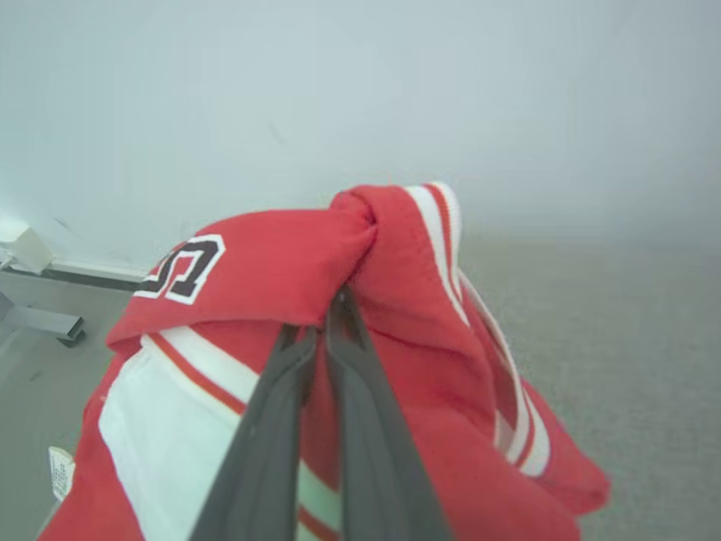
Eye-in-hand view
Distance, point x=442, y=161 to point x=486, y=183? Use centimeters.
Answer: 5.2 cm
Distance, point x=474, y=134 to point x=325, y=62? Use centimeters.
Answer: 16.1 cm
Distance, point x=154, y=85 to point x=553, y=210? Use centimeters.
Answer: 46.4 cm
How far away from the viewer does point x=325, y=62 sit? Use centimeters.
Answer: 34.9 cm
What's the distance to point x=486, y=183 from the camera position? Use centimeters.
Answer: 40.6 cm
